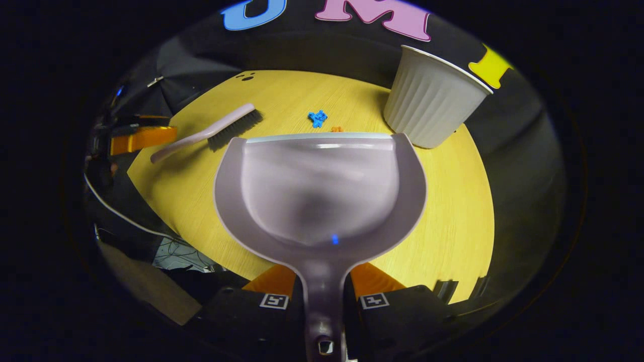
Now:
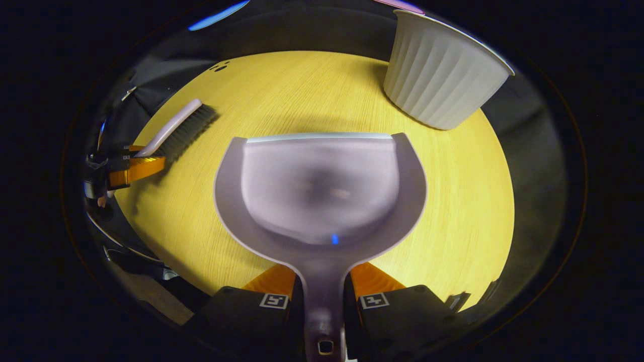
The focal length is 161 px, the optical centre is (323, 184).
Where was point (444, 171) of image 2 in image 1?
[432, 184]
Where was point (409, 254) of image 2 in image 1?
[397, 255]
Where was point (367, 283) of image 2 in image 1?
on the gripper
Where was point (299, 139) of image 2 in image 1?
moved
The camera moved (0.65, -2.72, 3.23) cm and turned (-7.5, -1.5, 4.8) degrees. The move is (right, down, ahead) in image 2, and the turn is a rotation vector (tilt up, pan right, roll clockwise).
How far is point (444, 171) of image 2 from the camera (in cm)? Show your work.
In image 1: (432, 184)
Lens distortion: too large to triangulate
Depth by eye ≈ 22.8 cm
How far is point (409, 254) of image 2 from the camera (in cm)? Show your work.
In image 1: (397, 255)
Lens distortion: too large to triangulate
Depth by eye ≈ 18.4 cm
